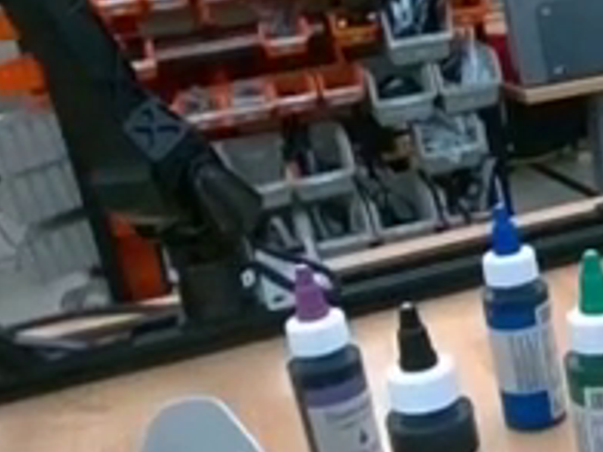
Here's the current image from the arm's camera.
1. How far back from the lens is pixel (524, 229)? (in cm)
79.1 cm.
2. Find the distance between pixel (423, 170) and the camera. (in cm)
217.1 cm.
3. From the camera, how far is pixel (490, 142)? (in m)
2.226 m.
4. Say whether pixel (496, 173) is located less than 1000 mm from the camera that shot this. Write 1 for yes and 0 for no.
0
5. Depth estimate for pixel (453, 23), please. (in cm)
215.9 cm.
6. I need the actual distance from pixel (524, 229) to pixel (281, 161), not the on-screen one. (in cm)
153.2 cm.
